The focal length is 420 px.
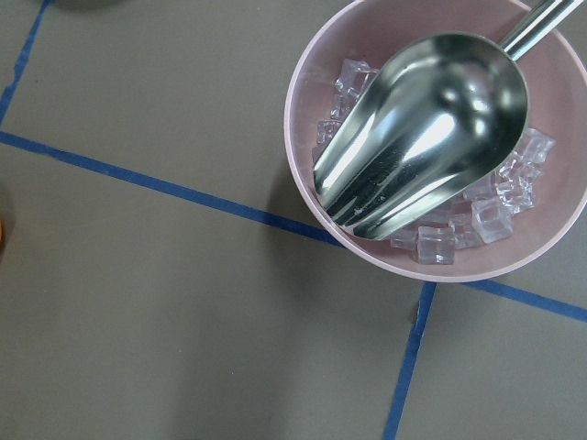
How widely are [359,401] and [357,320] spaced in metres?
0.063

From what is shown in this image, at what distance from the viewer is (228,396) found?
1.120 feet

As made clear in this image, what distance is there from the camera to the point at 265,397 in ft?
1.118

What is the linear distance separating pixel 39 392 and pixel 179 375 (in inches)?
4.50

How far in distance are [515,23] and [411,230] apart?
163 millimetres

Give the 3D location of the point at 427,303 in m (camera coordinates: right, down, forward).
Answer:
(0.109, 0.070, 0.348)

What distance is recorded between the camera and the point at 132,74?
38.1 cm

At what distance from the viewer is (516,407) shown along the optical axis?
33.6 centimetres

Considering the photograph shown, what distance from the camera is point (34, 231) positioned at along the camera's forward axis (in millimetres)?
362

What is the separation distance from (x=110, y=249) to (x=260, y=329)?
144 millimetres

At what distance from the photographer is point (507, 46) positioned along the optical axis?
0.903 ft

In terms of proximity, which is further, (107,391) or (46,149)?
(46,149)

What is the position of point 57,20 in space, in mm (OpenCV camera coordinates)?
(-219, -183, 390)

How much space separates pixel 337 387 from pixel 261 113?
0.787 ft

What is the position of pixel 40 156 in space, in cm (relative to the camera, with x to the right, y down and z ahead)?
(-22.3, -5.5, 37.2)

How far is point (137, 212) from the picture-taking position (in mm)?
363

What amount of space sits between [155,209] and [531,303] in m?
0.323

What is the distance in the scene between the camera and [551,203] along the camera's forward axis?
0.290 meters

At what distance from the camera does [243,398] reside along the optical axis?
34.1cm

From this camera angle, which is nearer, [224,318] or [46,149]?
[224,318]
